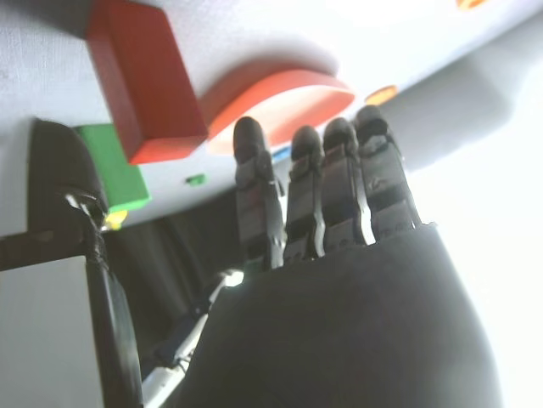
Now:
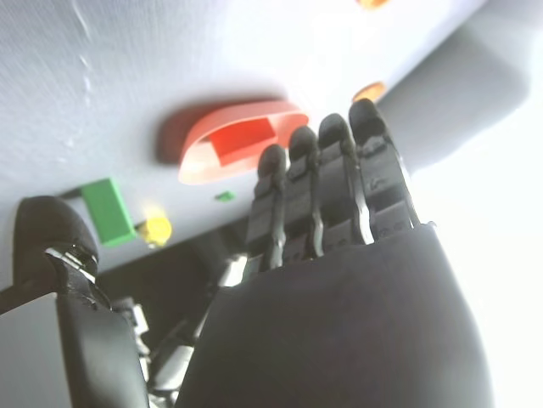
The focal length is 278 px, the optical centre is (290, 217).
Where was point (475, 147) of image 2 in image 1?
[452, 160]
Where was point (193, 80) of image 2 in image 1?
[306, 18]
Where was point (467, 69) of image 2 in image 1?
[464, 90]
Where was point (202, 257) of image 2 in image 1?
[132, 253]
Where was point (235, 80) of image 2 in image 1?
[330, 36]
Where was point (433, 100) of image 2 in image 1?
[428, 113]
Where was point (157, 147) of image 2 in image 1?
[202, 94]
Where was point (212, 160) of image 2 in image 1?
[233, 128]
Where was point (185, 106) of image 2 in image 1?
[270, 49]
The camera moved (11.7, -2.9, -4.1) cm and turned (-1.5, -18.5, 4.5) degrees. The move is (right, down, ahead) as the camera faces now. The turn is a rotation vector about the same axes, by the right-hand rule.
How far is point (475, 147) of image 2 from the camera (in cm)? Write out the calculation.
Match in image 1: (452, 160)
Lens distortion: small
With the camera's turn undone = (452, 160) rotated by (1.5, 18.5, -4.5) degrees = (601, 113)
Disparity in x = 601 − 475 = 126 px
Pixels from centre = 601 − 290 = 311 px
Depth = (focal length × move right − pixels from centre × move ahead) ÷ disparity = (278 × 11.7 − 311 × (-4.1)) ÷ 126 = (3252.6 − (-1275.1)) ÷ 126 = 4527.7 ÷ 126 = 35.9 cm
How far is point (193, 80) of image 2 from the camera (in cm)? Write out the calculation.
Match in image 1: (306, 18)
Lens distortion: small
With the camera's turn undone = (306, 18) rotated by (1.5, 18.5, -4.5) degrees = (384, -11)
Disparity in x = 384 − 193 = 191 px
Pixels from centre = 384 − 290 = 94 px
Depth = (focal length × move right − pixels from centre × move ahead) ÷ disparity = (278 × 11.7 − 94 × (-4.1)) ÷ 191 = (3252.6 − (-385.4)) ÷ 191 = 3638 ÷ 191 = 19.0 cm
